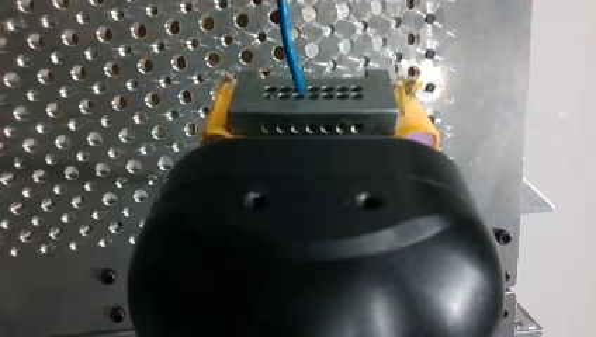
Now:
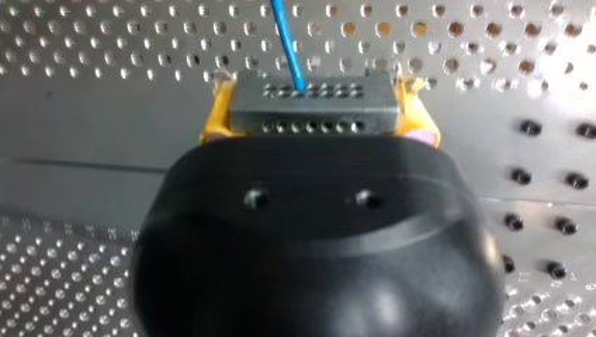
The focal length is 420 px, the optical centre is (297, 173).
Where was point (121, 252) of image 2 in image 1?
out of view
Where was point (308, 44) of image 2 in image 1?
out of view
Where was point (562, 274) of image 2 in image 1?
out of view
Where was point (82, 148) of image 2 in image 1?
out of view
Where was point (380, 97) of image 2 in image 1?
moved
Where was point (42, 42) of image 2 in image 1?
out of view
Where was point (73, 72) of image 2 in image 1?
out of view
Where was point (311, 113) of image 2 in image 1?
moved
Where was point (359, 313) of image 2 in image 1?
moved
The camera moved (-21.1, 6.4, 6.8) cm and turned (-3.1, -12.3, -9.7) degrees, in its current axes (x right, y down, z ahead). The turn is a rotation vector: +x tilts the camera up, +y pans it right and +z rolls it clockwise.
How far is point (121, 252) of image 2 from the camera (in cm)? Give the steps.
In image 1: out of view, so can't triangulate
Depth by eye ≈ 34.4 cm
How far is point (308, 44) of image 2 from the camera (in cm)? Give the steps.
In image 1: out of view, so can't triangulate
Depth by eye ≈ 26.5 cm
